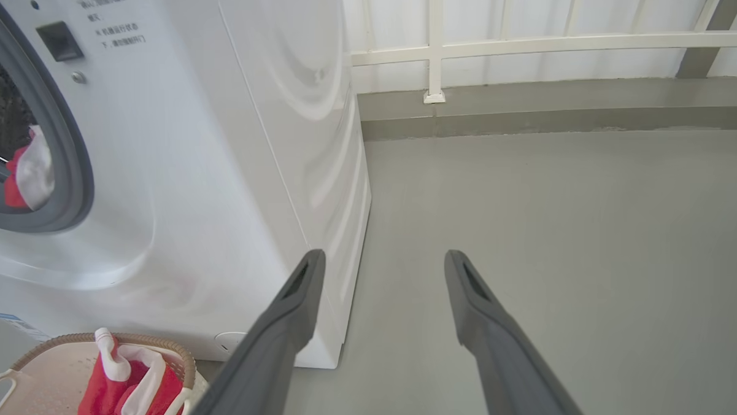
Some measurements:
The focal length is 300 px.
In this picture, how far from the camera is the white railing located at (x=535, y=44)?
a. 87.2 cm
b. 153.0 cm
a.
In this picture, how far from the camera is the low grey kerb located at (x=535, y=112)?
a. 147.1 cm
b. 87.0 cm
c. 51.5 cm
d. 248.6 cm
b.
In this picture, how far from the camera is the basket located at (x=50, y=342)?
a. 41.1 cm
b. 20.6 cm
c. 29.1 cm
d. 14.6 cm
a.
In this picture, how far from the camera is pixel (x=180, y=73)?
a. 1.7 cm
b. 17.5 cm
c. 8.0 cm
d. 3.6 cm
b.
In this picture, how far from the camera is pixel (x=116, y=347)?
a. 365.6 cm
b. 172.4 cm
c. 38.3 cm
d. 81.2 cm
c.
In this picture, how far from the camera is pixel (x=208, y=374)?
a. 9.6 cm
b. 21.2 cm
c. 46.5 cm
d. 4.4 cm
c.
